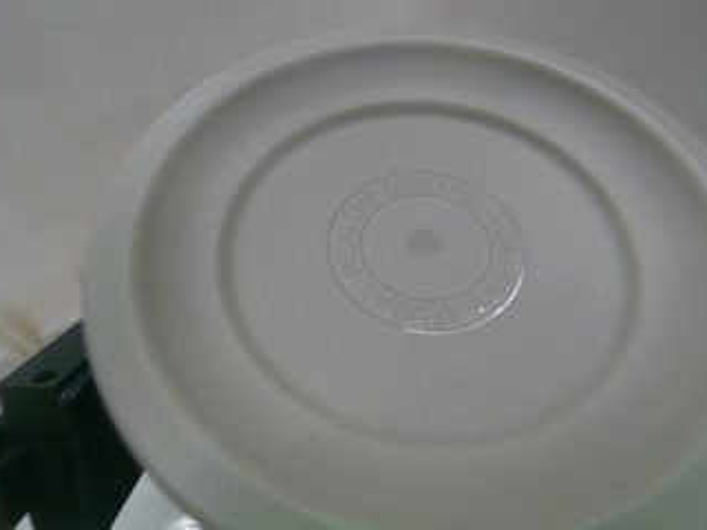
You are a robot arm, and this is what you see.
[INFO] the point at (87,69) range from camera: 10.8 cm
[INFO] direct distance the point at (74,244)–the point at (23,25): 5.4 cm
[INFO] lens-to-point at (23,25) distance: 9.7 cm
[INFO] farthest of the point at (74,244) and the point at (120,45): the point at (74,244)
